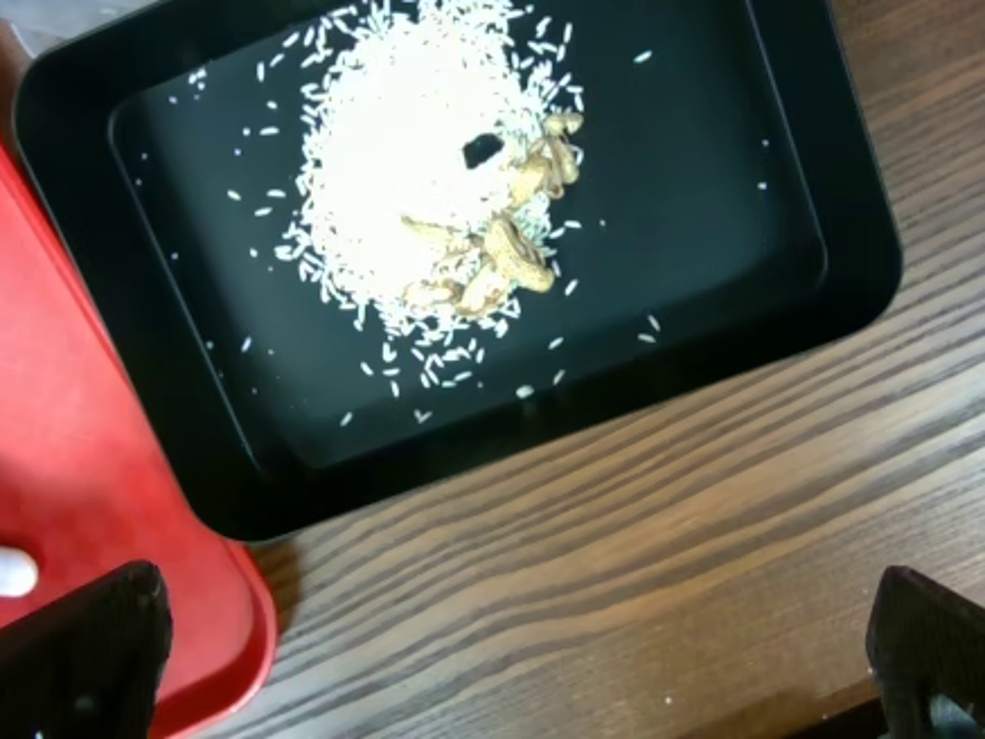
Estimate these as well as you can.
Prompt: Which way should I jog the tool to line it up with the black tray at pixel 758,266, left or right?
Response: right

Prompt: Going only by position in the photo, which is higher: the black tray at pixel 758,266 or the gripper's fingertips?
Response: the black tray at pixel 758,266

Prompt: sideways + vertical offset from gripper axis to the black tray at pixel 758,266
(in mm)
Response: right by 92, down by 24

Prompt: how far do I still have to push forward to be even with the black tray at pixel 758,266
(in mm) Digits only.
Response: 199

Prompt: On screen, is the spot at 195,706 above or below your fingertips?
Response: below

